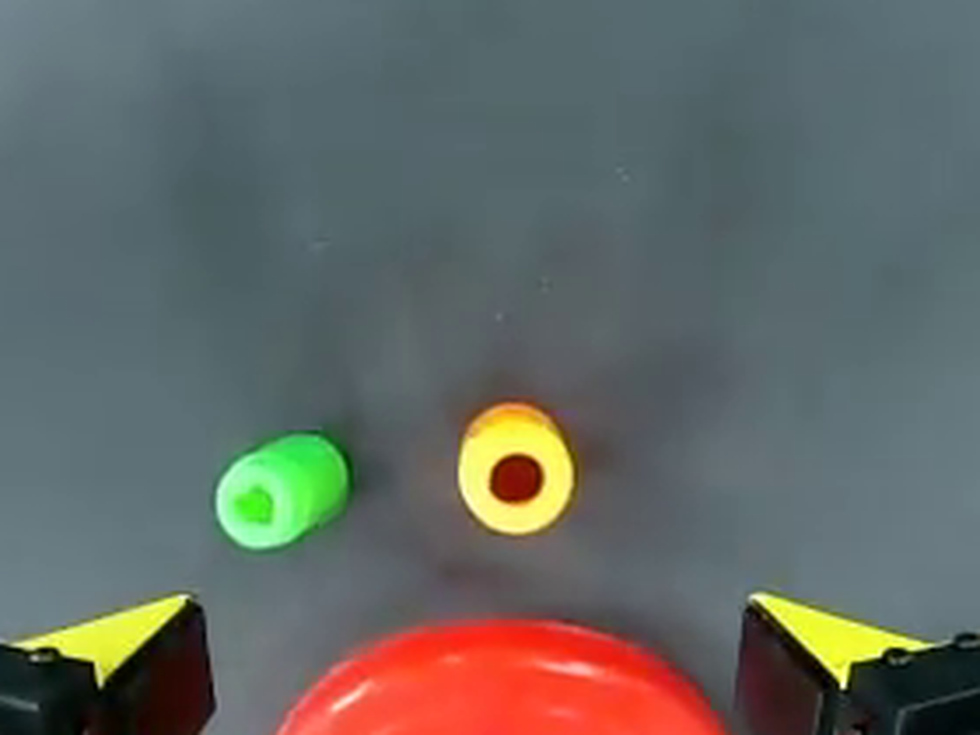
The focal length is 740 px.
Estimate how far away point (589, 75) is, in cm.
23.2
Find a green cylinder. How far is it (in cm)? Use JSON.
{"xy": [281, 488], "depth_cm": 17.6}
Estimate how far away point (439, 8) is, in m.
0.234
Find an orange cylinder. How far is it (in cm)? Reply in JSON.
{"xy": [516, 463], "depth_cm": 18.1}
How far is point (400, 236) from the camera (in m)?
0.230
